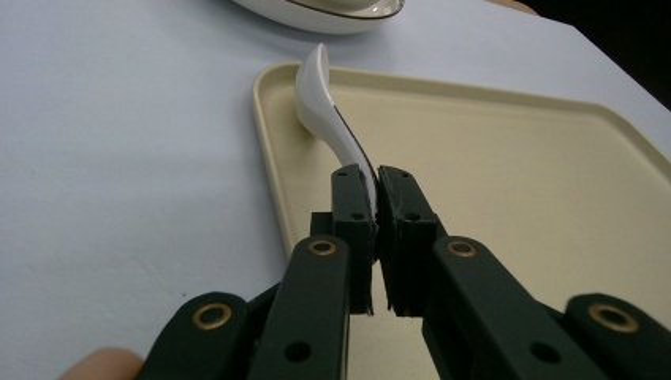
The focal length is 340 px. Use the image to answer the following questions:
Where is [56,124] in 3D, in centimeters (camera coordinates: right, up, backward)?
(-11.5, 2.7, -14.0)

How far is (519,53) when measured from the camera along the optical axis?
0.391 m

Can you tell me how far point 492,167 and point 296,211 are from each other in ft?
0.476

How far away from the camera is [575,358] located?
4.7 cm

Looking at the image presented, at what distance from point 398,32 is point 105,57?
0.230 metres

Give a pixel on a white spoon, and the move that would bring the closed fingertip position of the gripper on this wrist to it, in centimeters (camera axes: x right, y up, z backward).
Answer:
[328, 119], offset (-1.3, 3.0, -2.7)

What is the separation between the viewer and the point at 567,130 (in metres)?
0.302

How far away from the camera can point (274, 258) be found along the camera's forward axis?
0.138m

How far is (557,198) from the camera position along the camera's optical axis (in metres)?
0.234

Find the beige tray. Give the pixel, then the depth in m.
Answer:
(556, 167), 0.258 m

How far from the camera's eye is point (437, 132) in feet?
0.743

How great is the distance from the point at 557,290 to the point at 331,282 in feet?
0.570

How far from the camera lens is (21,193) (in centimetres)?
12.0

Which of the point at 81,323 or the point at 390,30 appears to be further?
the point at 390,30

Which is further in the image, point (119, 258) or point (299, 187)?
point (299, 187)

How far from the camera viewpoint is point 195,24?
209 mm

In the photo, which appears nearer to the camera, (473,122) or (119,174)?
(119,174)

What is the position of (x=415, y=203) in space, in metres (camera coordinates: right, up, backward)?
(0.021, -0.003, -0.090)

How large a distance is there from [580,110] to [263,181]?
0.328 meters
